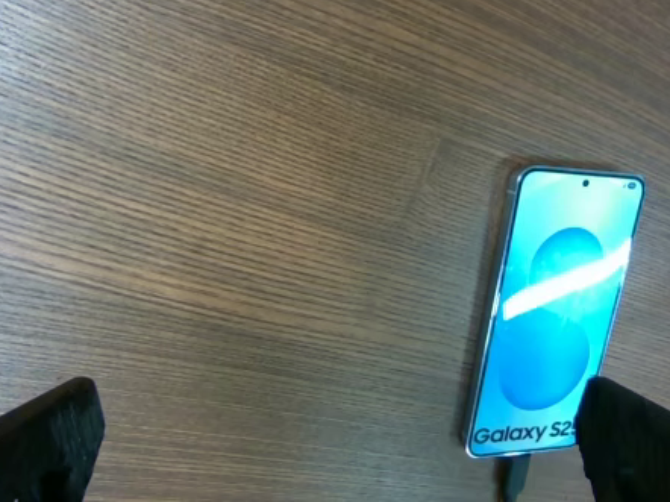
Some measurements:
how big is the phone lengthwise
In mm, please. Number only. 144
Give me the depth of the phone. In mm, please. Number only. 223
